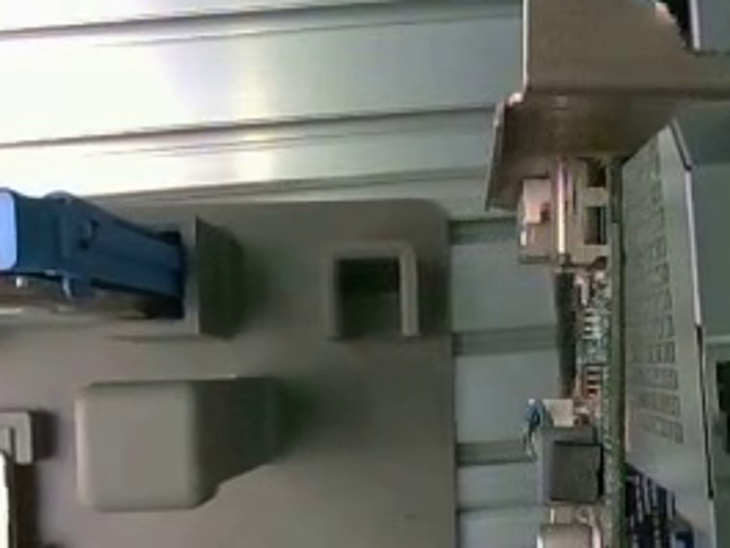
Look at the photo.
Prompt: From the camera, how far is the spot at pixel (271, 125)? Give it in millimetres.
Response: It's about 401 mm away.

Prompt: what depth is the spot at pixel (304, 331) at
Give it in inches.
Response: 15.3 in, roughly.

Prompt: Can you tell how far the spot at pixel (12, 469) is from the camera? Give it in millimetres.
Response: It's 385 mm away.

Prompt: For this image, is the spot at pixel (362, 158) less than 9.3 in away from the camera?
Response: No.

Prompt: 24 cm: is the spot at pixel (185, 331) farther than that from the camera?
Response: Yes.

